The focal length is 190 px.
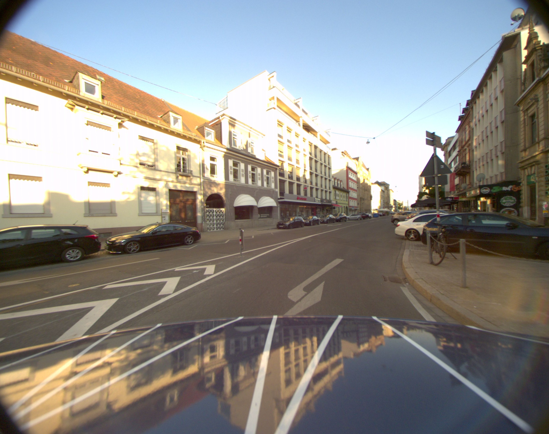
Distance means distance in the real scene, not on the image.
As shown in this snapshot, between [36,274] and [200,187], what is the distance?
11900mm

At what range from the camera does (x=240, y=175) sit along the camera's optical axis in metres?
21.6

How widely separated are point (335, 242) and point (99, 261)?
11361 mm

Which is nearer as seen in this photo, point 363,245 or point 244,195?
point 363,245

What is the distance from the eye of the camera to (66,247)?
736 centimetres

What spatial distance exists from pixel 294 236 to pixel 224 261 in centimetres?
828

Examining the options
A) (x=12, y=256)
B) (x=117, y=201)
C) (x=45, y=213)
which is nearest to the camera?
(x=12, y=256)

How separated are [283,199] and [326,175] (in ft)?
69.7

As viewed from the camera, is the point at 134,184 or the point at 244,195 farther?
the point at 244,195

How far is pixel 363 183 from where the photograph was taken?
77845mm

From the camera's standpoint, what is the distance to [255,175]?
24.2 m

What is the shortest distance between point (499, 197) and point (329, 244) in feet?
59.6

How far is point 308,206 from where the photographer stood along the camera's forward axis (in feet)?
118

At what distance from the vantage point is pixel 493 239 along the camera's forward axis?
583 centimetres

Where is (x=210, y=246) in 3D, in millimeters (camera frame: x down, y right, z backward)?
(1614, -3883, -11430)

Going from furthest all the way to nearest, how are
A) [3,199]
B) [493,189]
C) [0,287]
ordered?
1. [493,189]
2. [3,199]
3. [0,287]

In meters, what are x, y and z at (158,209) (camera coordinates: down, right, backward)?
(-0.73, -8.76, -14.47)

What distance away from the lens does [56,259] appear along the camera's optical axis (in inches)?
284

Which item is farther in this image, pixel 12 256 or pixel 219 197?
pixel 219 197

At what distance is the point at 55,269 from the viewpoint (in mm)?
7117

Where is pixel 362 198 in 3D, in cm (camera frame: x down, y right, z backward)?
(-776, 3214, -7126)

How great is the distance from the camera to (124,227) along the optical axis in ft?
41.8

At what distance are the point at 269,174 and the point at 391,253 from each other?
21.0m
